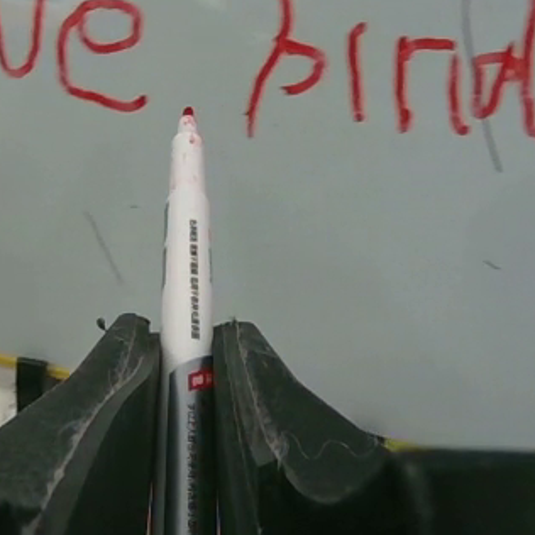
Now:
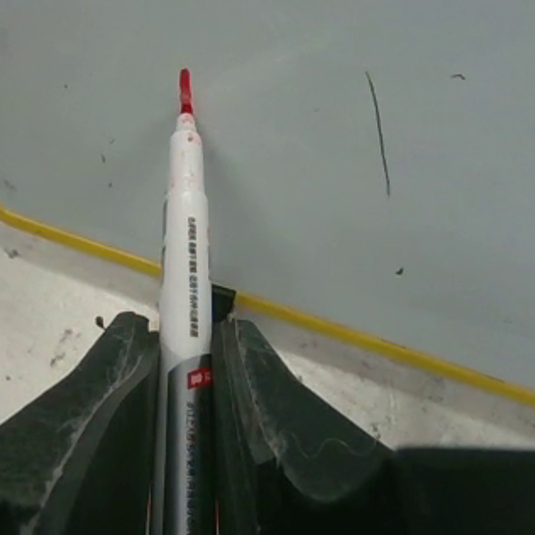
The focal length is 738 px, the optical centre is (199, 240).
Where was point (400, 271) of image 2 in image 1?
hidden
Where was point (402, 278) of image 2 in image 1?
hidden
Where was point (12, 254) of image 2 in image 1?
out of view
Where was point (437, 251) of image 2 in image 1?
hidden
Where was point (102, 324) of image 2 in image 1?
out of view
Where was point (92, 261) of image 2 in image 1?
out of view
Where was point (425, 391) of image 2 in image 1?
hidden
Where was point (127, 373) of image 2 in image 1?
on the gripper
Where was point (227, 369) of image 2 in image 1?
on the gripper
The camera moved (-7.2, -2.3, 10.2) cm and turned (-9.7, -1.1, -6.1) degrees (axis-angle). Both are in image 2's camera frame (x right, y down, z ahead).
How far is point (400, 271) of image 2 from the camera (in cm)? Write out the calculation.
Match in image 1: hidden, so can't triangulate
Depth by eye ≈ 20.1 cm
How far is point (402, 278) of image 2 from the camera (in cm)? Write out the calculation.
Match in image 1: hidden, so can't triangulate
Depth by eye ≈ 20.2 cm
